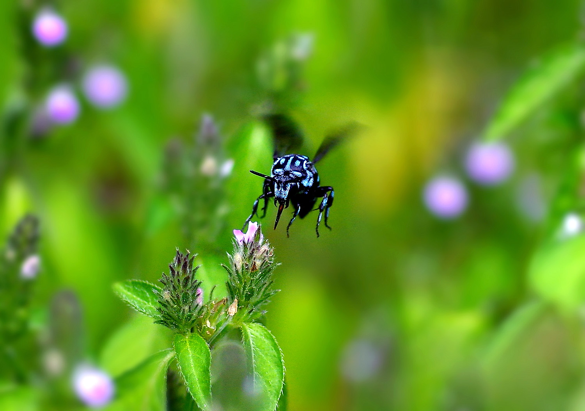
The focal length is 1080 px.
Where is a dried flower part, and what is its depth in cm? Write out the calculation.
Location: (250, 273)
Edges: (247, 319), (253, 222)
Size in pixels = sqrt((253 - 247)**2 + (319 - 222)**2) = 97 px
Real size ~ 1.7 cm
Depth = focal length * real size / size in pixels = 1080 * 1.7 / 97 = 18.9 cm
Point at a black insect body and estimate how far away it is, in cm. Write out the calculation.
Location: (296, 173)
Edges: (287, 236), (294, 122)
Size in pixels = sqrt((294 - 287)**2 + (236 - 122)**2) = 114 px
Real size ~ 2.1 cm
Depth = focal length * real size / size in pixels = 1080 * 2.1 / 114 = 19.9 cm
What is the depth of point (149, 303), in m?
0.197
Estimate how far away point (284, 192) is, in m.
0.190
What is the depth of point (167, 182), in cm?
28.6
